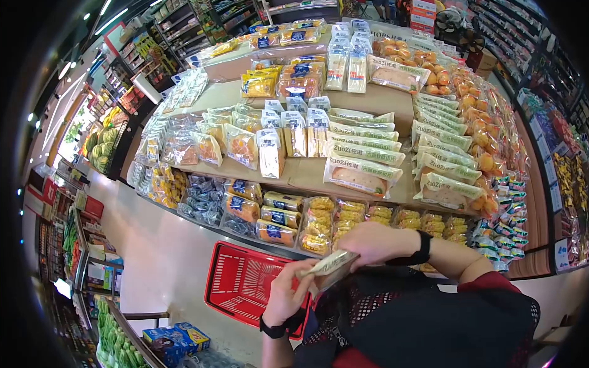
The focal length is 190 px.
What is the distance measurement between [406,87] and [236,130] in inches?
21.95

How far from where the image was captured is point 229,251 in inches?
35.05

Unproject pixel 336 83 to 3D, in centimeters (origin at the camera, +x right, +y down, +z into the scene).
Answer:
(12.4, -31.3, 52.5)

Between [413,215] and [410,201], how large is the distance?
10.7 centimetres

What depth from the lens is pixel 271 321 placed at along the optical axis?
286 millimetres

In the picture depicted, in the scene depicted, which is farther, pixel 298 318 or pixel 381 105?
pixel 381 105

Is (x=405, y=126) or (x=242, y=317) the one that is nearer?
(x=405, y=126)

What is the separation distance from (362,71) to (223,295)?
1121 mm

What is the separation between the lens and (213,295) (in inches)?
30.05

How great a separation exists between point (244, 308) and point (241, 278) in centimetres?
22.6

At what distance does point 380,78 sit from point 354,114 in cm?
16.7

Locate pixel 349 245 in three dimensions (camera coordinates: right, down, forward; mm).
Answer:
(97, 109, 319)

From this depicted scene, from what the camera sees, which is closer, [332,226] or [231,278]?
[332,226]

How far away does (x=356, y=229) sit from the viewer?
1.056 ft

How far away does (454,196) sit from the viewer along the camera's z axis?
0.375 meters

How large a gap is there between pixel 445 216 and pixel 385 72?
0.518 meters

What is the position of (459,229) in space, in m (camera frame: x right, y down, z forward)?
(0.547, 0.148, 0.451)

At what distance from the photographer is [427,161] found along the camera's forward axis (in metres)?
0.397

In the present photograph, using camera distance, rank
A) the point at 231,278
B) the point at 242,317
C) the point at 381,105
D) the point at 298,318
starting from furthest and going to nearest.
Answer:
1. the point at 231,278
2. the point at 242,317
3. the point at 381,105
4. the point at 298,318

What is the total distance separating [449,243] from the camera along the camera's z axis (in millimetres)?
233

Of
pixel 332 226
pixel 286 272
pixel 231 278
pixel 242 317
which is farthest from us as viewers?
pixel 231 278

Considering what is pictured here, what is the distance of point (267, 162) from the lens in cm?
55.6

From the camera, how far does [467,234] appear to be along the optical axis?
0.435 m
